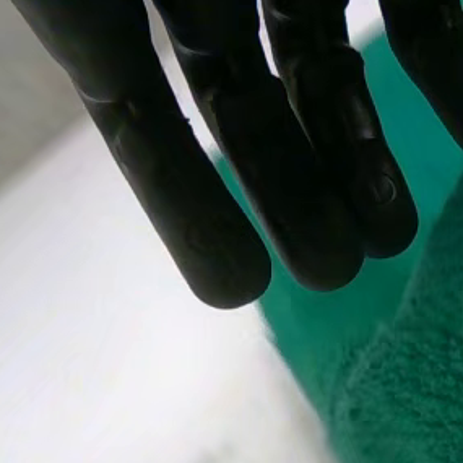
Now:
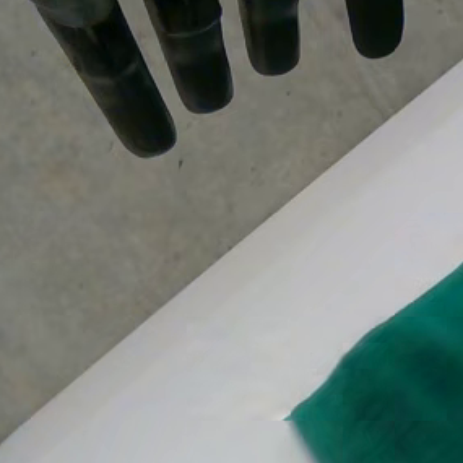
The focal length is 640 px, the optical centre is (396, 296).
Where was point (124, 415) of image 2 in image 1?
[42, 241]
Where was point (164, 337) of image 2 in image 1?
[69, 172]
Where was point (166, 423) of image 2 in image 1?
[86, 245]
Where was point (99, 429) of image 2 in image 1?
[19, 254]
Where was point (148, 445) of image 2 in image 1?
[72, 264]
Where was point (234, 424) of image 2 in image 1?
[149, 244]
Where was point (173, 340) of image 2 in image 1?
[79, 175]
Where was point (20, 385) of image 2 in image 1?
out of view
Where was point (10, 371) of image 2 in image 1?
out of view
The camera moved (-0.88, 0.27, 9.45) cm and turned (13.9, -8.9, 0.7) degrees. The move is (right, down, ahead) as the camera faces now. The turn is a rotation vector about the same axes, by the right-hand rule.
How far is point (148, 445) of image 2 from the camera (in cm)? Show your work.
Match in image 1: (72, 264)
Lens distortion: small
Without the rotation = (72, 264) rotated by (-13.9, 8.9, -0.7) degrees = (185, 421)
Shift in x = 185 - 148 = 37 px
Pixels from centre = 185 - 396 = -211 px
Depth = (focal length × move right - pixels from centre × move ahead) / shift = (640 × (-0.88) - (-211) × 9.45) / 37 = (-563.2 - (-1993.95)) / 37 = 1430.75 / 37 = 38.7 cm
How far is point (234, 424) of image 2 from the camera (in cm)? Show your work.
Match in image 1: (149, 244)
Lens distortion: small
Without the rotation = (149, 244) rotated by (-13.9, 8.9, -0.7) degrees = (256, 402)
Shift in x = 256 - 234 = 22 px
Pixels from centre = 256 - 396 = -140 px
Depth = (focal length × move right - pixels from centre × move ahead) / shift = (640 × (-0.88) - (-140) × 9.45) / 22 = (-563.2 - (-1323)) / 22 = 759.8 / 22 = 34.5 cm
